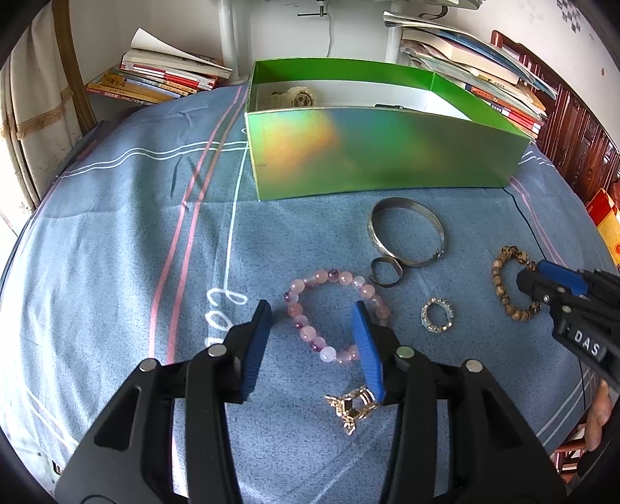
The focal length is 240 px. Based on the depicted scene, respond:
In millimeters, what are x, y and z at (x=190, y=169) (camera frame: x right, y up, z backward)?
(-119, 76, -208)

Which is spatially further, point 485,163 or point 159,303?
point 485,163

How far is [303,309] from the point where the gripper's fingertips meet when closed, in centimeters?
0.4

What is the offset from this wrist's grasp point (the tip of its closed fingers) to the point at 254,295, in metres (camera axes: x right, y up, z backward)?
(-0.032, 0.006, -0.004)

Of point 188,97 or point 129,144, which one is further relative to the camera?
point 188,97

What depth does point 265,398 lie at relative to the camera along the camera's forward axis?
101 millimetres

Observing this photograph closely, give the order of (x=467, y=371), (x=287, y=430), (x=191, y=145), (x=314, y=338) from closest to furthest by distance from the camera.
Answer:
(x=467, y=371), (x=287, y=430), (x=314, y=338), (x=191, y=145)

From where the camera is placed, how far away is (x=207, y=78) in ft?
1.086

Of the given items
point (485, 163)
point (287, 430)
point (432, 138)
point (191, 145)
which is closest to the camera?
point (287, 430)

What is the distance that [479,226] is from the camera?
17.1 centimetres

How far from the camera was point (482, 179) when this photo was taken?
19.1cm

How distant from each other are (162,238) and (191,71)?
36.5 cm

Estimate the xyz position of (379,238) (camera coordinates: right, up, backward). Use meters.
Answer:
(0.049, 0.006, -0.161)

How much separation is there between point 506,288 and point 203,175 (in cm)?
28.0

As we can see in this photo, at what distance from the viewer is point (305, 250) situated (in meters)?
0.154

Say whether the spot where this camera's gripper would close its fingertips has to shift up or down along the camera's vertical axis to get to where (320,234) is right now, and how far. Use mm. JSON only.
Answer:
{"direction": "up", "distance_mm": 43}

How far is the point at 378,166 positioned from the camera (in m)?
0.166

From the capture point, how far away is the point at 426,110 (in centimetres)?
31.3

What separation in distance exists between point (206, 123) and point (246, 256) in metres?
0.231

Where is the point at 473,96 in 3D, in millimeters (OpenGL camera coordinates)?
(214, 195, -209)

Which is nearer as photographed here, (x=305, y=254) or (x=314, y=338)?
(x=314, y=338)

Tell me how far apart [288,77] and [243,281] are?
0.276 meters

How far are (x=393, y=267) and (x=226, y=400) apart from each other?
12.3 centimetres

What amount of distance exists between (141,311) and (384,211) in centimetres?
18.8

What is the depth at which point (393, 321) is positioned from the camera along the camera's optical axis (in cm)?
12.6

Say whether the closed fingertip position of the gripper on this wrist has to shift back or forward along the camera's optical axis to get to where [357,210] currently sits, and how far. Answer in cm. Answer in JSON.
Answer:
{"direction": "forward", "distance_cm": 4.5}

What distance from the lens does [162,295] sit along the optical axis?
0.427 feet
